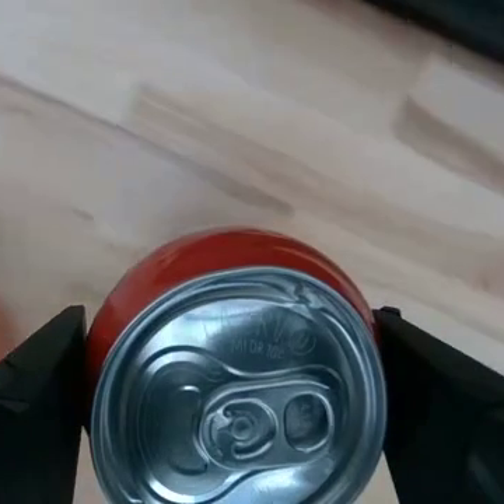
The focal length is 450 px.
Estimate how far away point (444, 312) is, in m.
0.22
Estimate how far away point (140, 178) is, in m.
0.21
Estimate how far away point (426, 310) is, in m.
0.22
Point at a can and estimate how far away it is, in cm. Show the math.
Location: (234, 368)
Opposite edges: (87, 366), (380, 366)
Span in the image = 380 - 87 = 293 px
True span ≈ 5.2 cm
Depth = focal length × true span / span in the image = 450 × 5.2 / 293 = 8.0 cm
